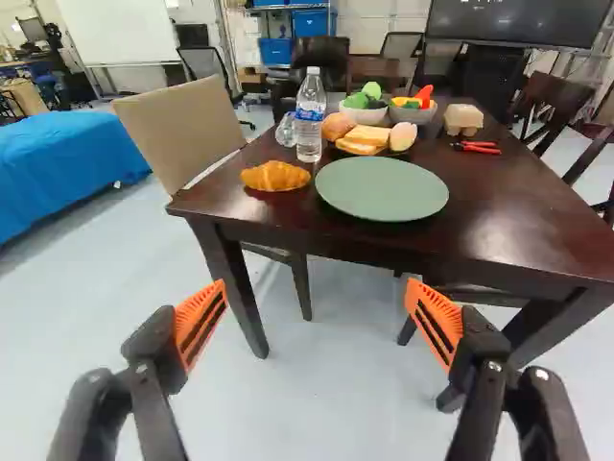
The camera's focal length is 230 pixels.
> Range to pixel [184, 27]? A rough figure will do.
331 centimeters.
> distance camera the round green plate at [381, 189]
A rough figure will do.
46 centimeters.
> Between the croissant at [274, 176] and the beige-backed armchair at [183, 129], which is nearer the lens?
The croissant.
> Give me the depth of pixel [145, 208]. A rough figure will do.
165 centimeters.
